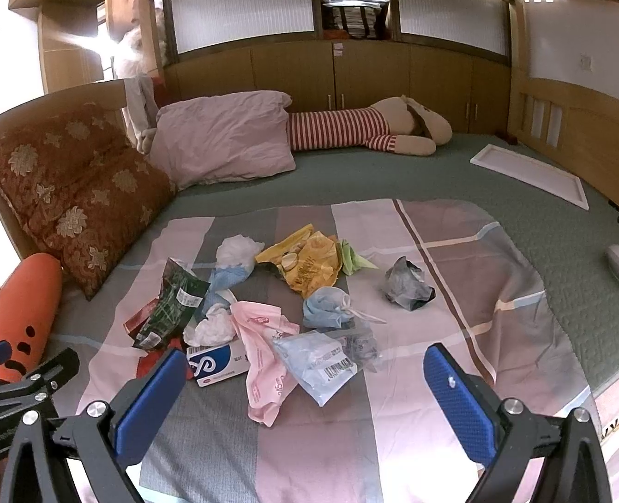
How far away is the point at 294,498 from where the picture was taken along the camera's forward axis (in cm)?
19.3

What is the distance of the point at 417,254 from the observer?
0.482 meters

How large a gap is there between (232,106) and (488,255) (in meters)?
0.933

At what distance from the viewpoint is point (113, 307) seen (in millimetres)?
421

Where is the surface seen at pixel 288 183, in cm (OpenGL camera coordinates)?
(-5.8, 19.0, -78.3)

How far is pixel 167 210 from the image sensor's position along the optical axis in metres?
0.722

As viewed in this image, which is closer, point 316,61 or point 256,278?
point 256,278

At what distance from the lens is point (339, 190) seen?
0.720m

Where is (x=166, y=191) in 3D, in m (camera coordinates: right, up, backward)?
(-0.401, 0.173, -0.718)

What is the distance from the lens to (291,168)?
2.830ft

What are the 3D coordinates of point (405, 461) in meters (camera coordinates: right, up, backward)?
(0.097, -0.207, -0.214)

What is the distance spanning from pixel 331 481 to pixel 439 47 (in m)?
1.693

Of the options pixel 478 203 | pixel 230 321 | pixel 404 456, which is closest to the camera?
pixel 404 456

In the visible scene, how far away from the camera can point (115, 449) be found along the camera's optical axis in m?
0.049

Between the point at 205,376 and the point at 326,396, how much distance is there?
153mm

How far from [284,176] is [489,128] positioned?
130.3 cm

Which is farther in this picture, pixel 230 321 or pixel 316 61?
pixel 316 61

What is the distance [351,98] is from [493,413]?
4.680ft

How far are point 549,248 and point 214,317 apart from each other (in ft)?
2.188

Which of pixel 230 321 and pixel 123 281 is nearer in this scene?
pixel 230 321

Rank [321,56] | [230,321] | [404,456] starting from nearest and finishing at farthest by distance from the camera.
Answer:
[404,456], [230,321], [321,56]

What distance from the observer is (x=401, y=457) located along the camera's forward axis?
21.8cm

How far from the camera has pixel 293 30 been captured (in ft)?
3.557
